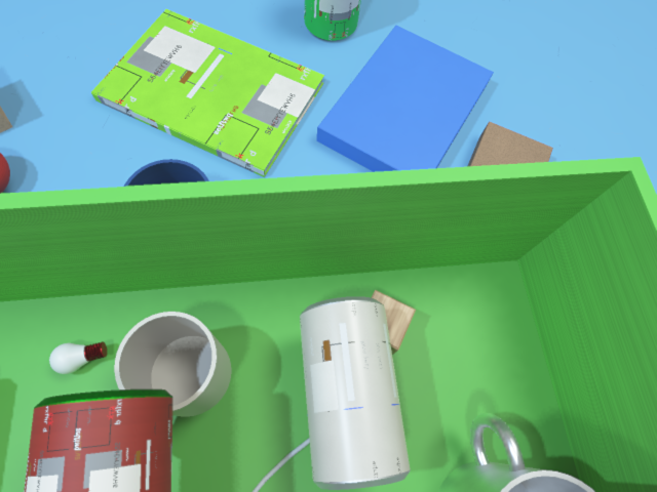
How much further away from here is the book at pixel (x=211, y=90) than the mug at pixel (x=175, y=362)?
106 mm
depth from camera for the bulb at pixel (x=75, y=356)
368 mm
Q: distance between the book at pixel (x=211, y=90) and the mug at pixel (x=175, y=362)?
290 mm
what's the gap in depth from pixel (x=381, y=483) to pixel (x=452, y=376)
122 mm
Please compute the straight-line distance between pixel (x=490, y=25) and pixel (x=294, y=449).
550 mm
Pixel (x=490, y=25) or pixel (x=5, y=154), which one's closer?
pixel (x=5, y=154)
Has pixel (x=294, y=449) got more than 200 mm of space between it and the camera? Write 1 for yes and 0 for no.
1
